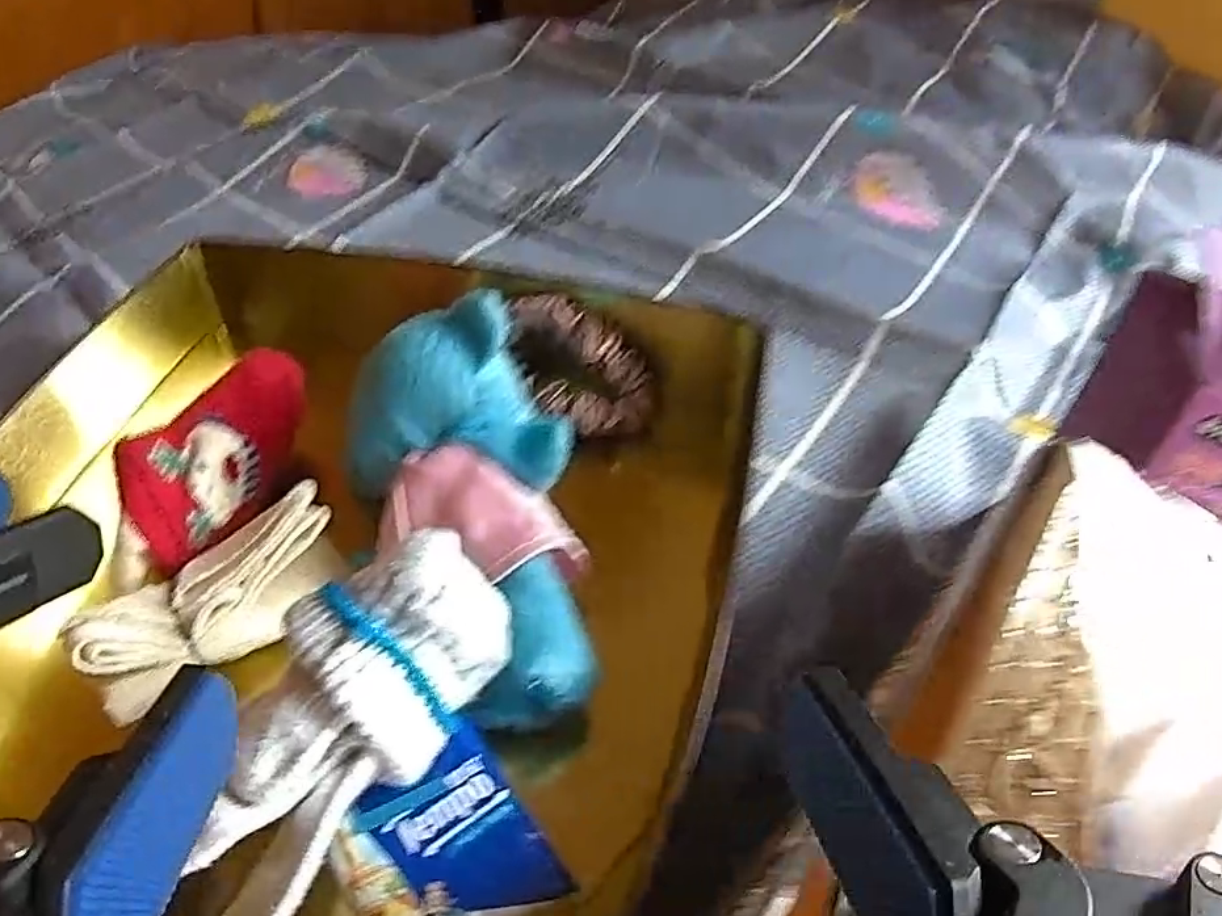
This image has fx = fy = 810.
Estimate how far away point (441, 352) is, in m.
0.271
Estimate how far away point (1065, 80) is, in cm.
55.9
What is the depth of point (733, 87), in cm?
54.9
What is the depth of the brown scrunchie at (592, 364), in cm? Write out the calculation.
Physical size ~ 7.6 cm
Opposite edges: (511, 297), (647, 428)
Size in the image = sqrt((647 - 511)**2 + (428 - 297)**2) = 189 px
Depth = focal length * physical size / size in the image = 810 * 7.6 / 189 = 32.6 cm
